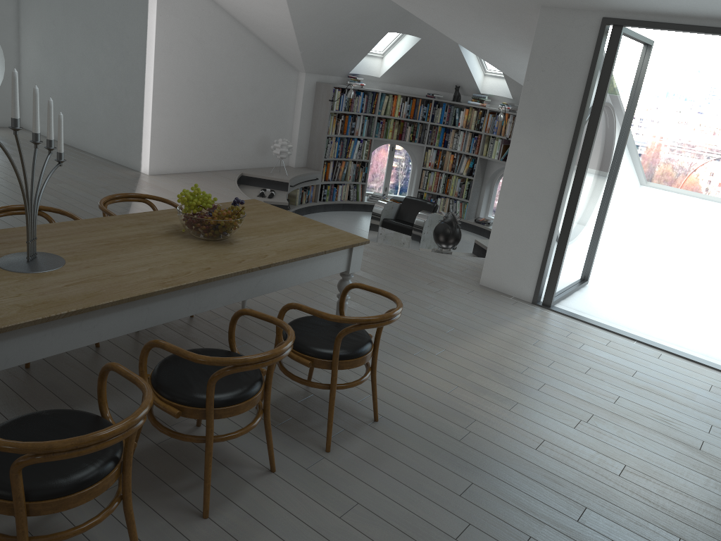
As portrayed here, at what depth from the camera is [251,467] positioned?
2855mm

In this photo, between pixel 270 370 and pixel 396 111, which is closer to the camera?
pixel 270 370

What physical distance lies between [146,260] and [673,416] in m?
3.28

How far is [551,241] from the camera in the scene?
5.34 metres

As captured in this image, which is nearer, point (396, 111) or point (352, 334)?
point (352, 334)

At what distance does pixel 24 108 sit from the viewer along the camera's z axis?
31.8 feet

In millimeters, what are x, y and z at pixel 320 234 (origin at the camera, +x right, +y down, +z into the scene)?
(-240, -106, 3766)

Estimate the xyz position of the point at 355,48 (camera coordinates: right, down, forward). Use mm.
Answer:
(-78, -3002, 9211)

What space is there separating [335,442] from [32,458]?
5.45ft

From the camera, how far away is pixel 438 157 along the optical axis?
10.6 meters

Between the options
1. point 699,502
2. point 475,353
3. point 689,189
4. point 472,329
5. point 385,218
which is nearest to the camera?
point 699,502

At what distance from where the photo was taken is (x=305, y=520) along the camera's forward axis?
2.58 meters

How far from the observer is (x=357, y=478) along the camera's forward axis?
2.89 m

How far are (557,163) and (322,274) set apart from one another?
8.60 ft

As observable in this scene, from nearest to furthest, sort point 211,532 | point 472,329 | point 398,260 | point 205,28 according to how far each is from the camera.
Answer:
point 211,532 < point 472,329 < point 398,260 < point 205,28

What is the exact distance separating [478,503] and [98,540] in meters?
1.60

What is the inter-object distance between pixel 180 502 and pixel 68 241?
1345 mm

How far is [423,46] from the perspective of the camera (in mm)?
9473

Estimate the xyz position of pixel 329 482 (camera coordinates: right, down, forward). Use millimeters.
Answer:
(-139, 1048, 2832)

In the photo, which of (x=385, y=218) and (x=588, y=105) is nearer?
(x=588, y=105)

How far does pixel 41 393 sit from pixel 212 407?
1278 mm

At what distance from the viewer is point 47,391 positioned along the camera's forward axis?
3185mm

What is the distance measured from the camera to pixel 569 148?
5.14m
